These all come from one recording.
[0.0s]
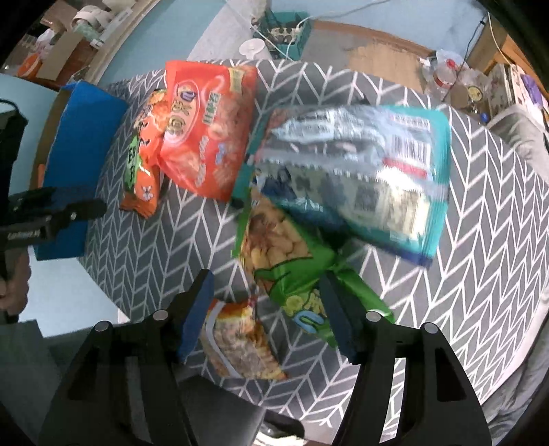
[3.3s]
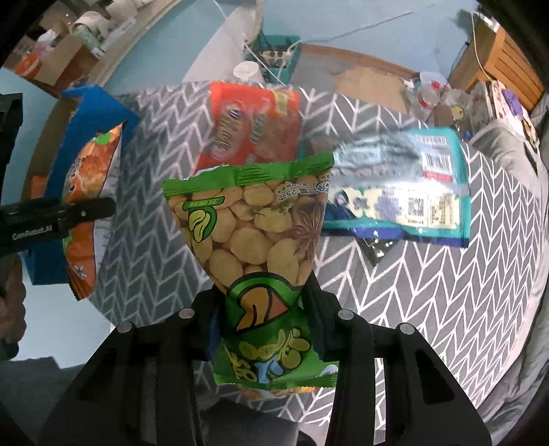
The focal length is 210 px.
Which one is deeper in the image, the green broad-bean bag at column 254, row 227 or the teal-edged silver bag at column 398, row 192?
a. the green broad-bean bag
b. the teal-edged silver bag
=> b
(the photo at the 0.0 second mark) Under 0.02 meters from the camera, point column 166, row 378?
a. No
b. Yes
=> a
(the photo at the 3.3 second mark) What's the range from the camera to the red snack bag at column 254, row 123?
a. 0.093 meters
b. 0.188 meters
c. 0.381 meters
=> b
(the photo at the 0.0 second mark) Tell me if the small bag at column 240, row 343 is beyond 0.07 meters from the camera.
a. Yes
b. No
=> a
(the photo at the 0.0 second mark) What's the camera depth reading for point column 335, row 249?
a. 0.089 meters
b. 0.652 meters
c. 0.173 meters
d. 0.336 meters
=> c
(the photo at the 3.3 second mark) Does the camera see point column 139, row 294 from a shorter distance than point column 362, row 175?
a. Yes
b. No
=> b
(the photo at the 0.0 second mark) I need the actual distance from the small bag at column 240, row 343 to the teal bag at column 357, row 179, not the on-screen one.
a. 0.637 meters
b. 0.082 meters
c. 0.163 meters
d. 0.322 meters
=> c
